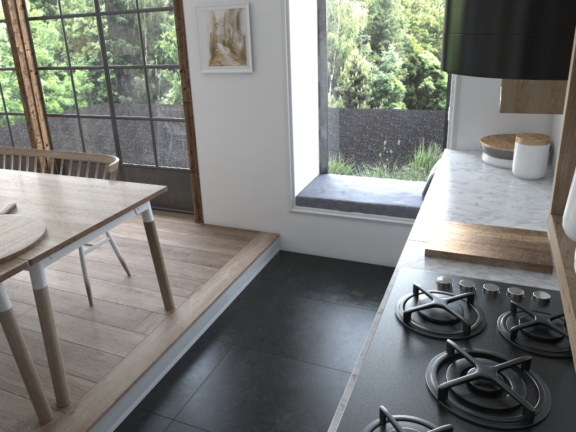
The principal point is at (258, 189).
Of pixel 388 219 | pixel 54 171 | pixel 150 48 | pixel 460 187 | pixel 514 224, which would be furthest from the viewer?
pixel 54 171

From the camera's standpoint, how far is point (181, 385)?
8.25 feet

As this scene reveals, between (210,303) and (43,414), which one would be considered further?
(210,303)

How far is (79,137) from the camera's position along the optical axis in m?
4.64

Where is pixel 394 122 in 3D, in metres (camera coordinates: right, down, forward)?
(1.04, -0.51, 3.83)

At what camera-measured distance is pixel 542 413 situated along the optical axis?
1061mm

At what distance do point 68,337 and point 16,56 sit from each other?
289cm

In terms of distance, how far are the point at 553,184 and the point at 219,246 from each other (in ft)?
10.7

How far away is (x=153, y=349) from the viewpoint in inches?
102

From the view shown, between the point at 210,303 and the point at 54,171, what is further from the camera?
the point at 54,171

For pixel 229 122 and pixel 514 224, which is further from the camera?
pixel 229 122

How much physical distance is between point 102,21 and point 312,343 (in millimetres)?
3072

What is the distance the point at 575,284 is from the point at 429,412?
31.9 inches

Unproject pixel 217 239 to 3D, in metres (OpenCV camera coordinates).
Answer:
(-0.32, 0.39, 3.84)

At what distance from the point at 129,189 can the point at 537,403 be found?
7.03 ft

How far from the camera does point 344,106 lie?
395 cm

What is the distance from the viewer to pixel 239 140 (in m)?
3.76

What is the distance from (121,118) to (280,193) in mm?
1636

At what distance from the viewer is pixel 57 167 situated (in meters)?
4.89

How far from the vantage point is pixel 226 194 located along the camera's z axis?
13.0 ft

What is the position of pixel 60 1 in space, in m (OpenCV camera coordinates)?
(-1.70, -1.60, 4.23)

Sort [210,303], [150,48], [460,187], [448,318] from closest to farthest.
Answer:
[448,318], [460,187], [210,303], [150,48]

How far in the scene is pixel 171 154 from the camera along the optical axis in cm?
426
